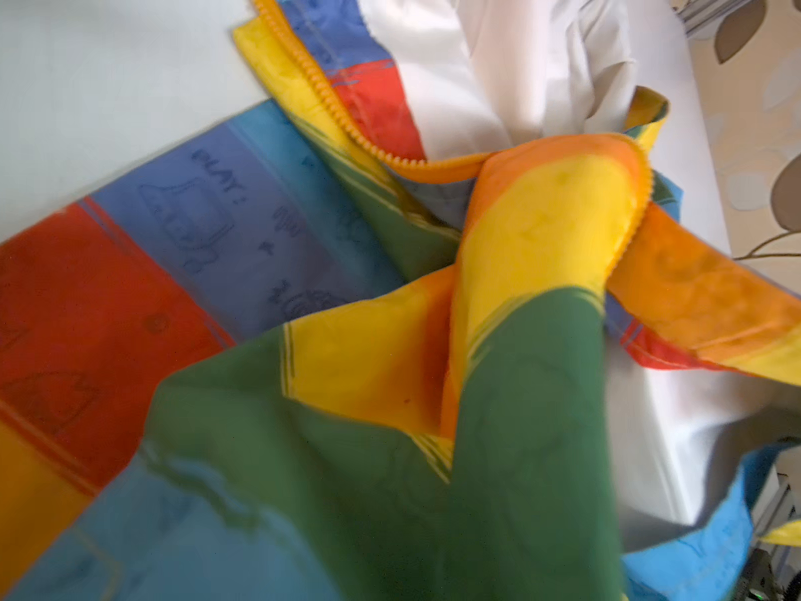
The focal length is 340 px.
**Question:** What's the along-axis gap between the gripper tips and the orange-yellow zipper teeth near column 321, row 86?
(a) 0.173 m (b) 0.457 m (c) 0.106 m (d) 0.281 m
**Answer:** c

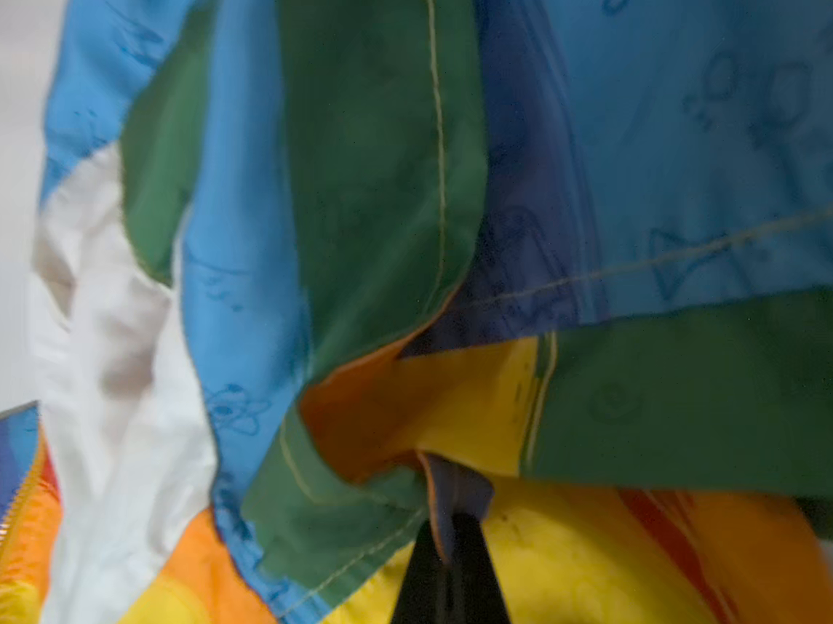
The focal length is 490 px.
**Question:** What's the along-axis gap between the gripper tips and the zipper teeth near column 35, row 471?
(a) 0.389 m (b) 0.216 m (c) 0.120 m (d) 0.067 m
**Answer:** c

